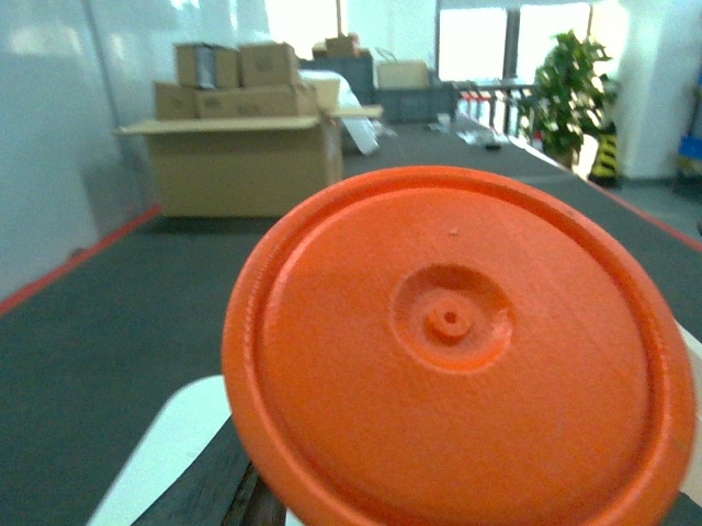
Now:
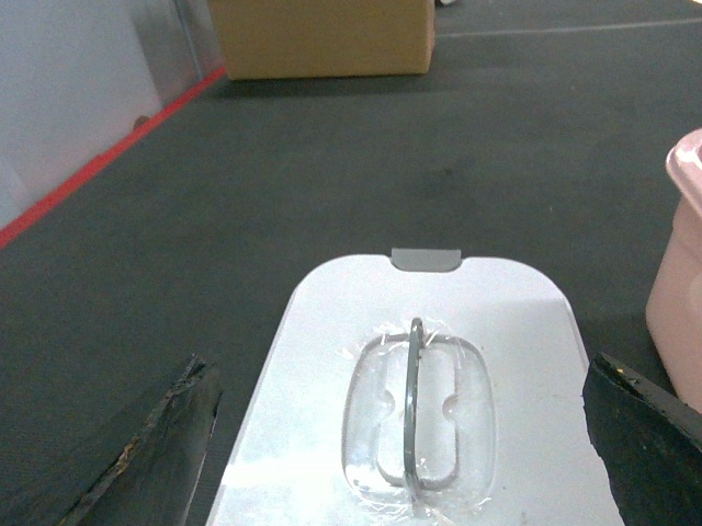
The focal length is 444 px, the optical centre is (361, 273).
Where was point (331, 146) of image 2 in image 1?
[232, 280]
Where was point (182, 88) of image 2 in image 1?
[120, 222]
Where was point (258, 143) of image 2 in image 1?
[172, 275]
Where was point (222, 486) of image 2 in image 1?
out of view
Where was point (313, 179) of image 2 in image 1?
[208, 309]
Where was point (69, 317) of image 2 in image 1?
out of view
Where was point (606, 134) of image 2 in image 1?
hidden
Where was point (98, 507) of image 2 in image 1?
on the gripper
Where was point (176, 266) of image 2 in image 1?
[72, 386]
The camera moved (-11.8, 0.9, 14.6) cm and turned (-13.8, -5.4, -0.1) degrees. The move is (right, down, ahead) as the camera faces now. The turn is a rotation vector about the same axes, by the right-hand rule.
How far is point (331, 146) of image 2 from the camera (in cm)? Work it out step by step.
Same point in image 1: (232, 280)
Lens distortion: small
Without the rotation = (232, 280) rotated by (13.8, 5.4, 0.1) degrees = (274, 172)
Disparity in x = 274 - 331 = -57 px
Pixels from centre = 274 - 361 = -87 px
Depth = (focal length × move right - pixels from centre × move ahead) / disparity = (444 × (-11.8) - (-87) × 14.6) / (-57) = (-5239.2 - (-1270.2)) / (-57) = -3969 / (-57) = 69.6 cm
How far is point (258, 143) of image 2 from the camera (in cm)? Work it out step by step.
Same point in image 1: (172, 275)
Lens distortion: small
Without the rotation = (172, 275) rotated by (13.8, 5.4, 0.1) degrees = (215, 168)
Disparity in x = 215 - 258 = -43 px
Pixels from centre = 215 - 361 = -146 px
Depth = (focal length × move right - pixels from centre × move ahead) / disparity = (444 × (-11.8) - (-146) × 14.6) / (-43) = (-5239.2 - (-2131.6)) / (-43) = -3107.6 / (-43) = 72.3 cm
